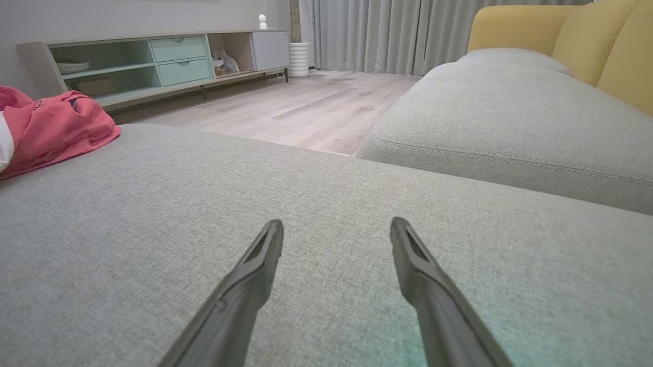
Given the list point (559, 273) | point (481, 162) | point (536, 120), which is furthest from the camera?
point (536, 120)

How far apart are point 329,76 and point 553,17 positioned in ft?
7.161

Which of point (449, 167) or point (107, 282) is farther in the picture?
point (449, 167)

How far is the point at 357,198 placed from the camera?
0.626 feet

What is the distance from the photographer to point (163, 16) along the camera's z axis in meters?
2.134

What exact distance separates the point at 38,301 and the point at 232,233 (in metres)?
0.093

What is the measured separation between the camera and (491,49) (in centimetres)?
202.8

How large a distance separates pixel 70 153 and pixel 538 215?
17.53 inches

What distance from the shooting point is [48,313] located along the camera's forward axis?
11.1cm

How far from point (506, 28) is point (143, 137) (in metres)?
2.693

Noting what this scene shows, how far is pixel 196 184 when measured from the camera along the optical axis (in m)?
0.214

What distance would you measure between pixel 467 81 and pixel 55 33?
227.1cm

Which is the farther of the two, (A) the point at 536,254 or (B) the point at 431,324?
(A) the point at 536,254

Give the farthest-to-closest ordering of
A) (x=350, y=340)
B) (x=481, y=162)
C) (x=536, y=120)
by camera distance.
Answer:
(x=536, y=120)
(x=481, y=162)
(x=350, y=340)

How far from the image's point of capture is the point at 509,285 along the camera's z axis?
11.6 centimetres

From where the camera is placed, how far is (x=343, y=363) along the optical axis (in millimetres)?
88

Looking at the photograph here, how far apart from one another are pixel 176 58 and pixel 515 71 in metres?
2.049

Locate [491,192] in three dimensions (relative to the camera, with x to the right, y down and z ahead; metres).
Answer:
(0.132, 0.007, 0.208)

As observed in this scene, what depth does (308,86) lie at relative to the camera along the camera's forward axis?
110.13 inches

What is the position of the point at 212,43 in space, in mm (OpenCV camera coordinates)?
(-1021, -1252, 2468)

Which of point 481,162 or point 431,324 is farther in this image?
point 481,162

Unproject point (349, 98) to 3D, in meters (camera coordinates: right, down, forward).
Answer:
(0.191, -0.710, 2.266)

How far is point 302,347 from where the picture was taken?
0.093 metres
